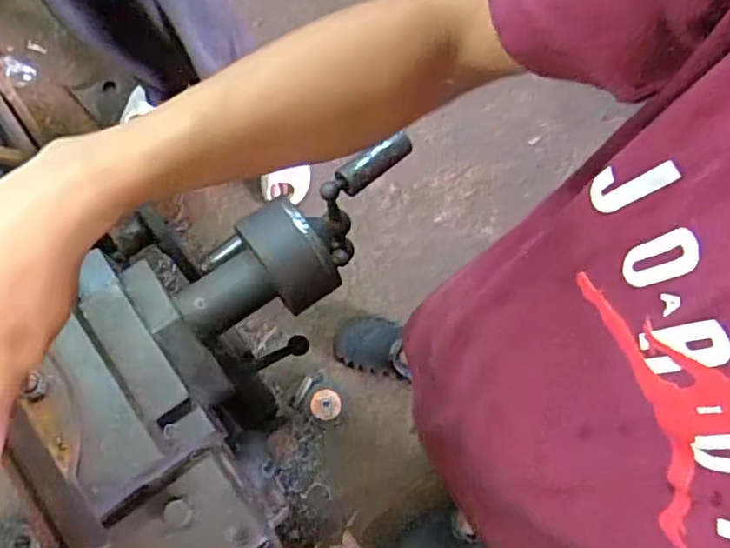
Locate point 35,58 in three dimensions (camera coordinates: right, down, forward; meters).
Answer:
(-0.885, -0.577, 1.683)

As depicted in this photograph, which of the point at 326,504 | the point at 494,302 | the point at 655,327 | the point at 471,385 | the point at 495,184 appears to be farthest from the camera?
the point at 495,184

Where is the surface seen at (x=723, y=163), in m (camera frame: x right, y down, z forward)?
(0.147, -0.045, 0.257)

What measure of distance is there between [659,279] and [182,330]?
411 mm

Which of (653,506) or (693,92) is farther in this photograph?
(653,506)

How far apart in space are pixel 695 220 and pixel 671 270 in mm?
29

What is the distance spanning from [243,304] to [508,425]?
0.270 m

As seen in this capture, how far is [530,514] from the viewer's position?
0.470m

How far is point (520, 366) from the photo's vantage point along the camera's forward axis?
0.450 m

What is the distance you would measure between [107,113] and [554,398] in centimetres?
148.4

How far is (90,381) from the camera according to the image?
0.503 meters

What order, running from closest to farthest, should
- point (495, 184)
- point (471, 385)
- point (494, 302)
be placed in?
point (494, 302) < point (471, 385) < point (495, 184)

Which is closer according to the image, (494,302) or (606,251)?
(606,251)

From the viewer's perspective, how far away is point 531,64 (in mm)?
333

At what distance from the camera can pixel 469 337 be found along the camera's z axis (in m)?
0.526

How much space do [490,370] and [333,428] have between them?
967mm

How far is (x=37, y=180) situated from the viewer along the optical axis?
0.274 metres

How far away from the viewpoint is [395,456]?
1407 millimetres

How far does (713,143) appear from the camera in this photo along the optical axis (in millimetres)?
259

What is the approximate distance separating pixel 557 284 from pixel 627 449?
105 millimetres

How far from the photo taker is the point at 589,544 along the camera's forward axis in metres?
0.408

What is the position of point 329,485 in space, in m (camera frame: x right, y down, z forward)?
(-0.076, 0.460, 1.362)
